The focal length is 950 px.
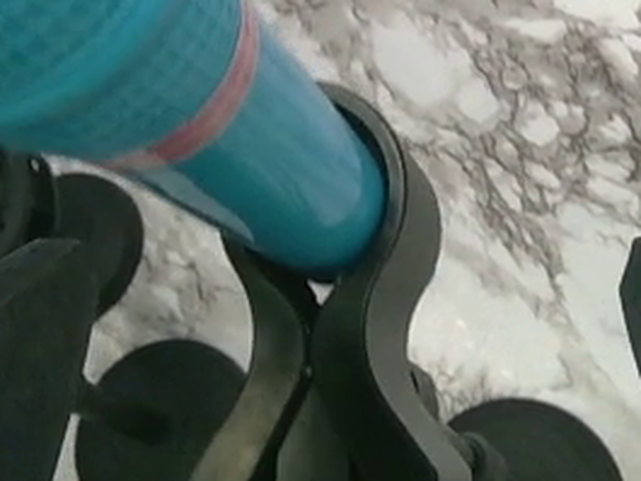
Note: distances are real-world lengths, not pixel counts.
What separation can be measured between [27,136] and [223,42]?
0.089 feet

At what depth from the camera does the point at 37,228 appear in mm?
416

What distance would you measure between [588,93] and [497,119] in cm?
5.8

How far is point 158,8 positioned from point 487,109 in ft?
1.620

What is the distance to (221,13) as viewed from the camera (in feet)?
0.384

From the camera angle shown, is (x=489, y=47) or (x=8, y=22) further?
(x=489, y=47)

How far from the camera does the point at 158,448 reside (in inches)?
21.65

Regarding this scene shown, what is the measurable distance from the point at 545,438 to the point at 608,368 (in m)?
0.051

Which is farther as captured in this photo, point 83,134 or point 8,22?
point 83,134

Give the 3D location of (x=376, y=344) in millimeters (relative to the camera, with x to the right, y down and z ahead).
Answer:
(12, 21, 204)

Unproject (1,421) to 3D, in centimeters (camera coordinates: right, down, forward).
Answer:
(-3.8, 2.2, 12.1)

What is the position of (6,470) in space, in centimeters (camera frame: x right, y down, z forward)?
(-3.8, 2.8, 12.2)

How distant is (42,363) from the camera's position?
0.438 feet

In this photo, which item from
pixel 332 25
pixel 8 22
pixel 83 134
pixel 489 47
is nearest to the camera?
pixel 8 22

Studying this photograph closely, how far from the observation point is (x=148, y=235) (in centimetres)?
62.3

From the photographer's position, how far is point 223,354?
0.565m

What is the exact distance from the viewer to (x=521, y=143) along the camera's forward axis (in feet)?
1.844

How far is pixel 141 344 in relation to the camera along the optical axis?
59.4cm

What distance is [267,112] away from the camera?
0.472 ft

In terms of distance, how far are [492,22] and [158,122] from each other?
1.687ft

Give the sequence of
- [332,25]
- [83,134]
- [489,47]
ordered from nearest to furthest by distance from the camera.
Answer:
[83,134] → [489,47] → [332,25]

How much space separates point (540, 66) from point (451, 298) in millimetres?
158
